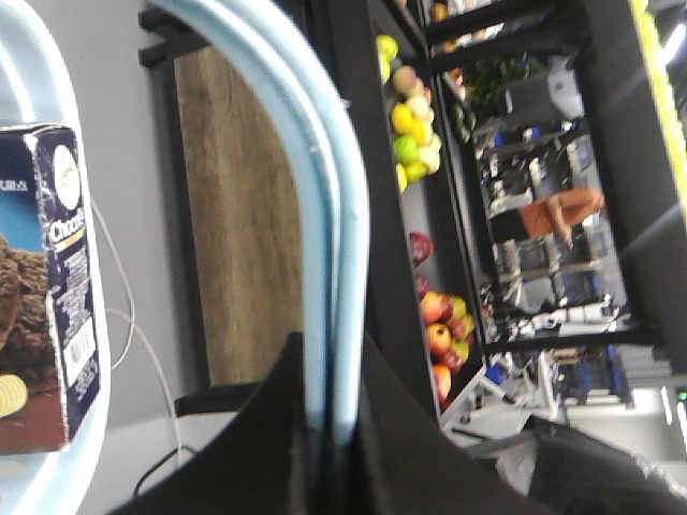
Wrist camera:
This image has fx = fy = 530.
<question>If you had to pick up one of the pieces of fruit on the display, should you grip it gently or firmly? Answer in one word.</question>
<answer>Gently</answer>
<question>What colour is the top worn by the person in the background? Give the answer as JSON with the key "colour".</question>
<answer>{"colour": "orange"}</answer>
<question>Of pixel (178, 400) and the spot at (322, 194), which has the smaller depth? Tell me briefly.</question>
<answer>The spot at (322, 194), it seems.</answer>
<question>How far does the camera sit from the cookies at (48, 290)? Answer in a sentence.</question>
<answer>I'd estimate 19.1 cm.</answer>
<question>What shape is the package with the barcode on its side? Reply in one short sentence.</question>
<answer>It is a rectangular box.</answer>
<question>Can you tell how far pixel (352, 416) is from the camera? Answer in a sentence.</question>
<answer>That's 8.4 cm.</answer>
